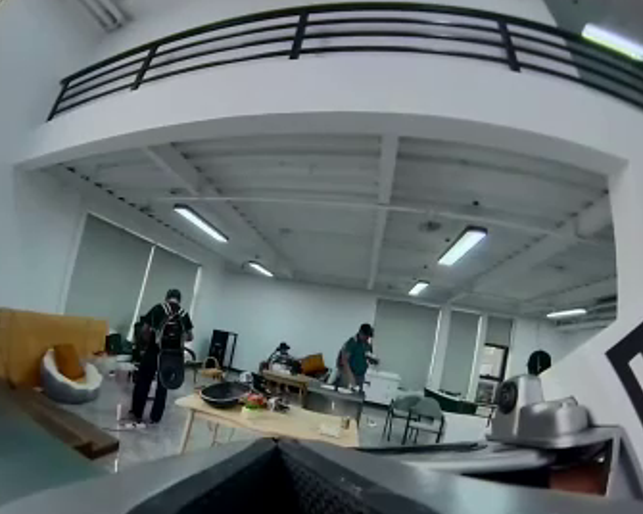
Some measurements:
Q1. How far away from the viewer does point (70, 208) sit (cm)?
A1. Somewhere near 290.6 cm.

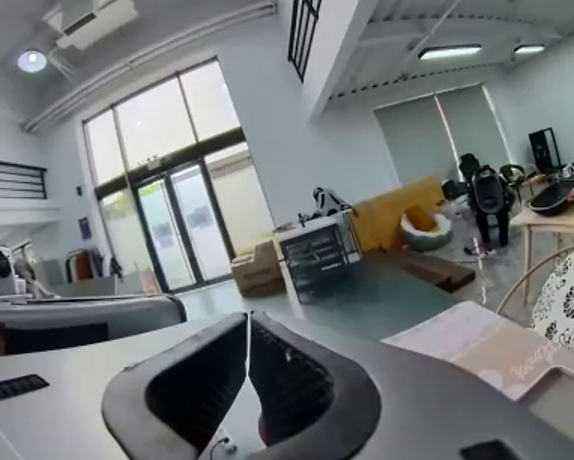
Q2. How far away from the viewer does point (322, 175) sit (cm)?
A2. Somewhere near 374.7 cm.

